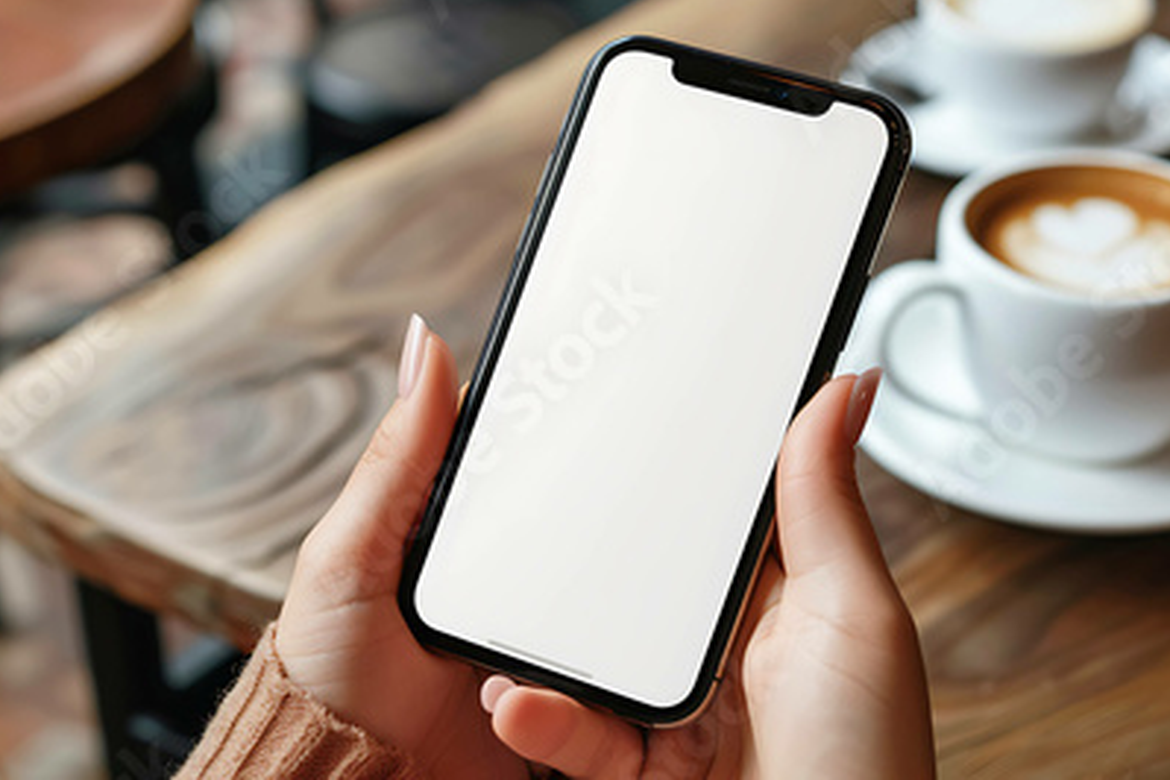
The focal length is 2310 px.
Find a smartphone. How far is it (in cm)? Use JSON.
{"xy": [652, 373], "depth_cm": 54.7}
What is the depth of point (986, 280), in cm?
59.8
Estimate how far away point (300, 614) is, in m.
0.555
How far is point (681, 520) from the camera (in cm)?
54.3
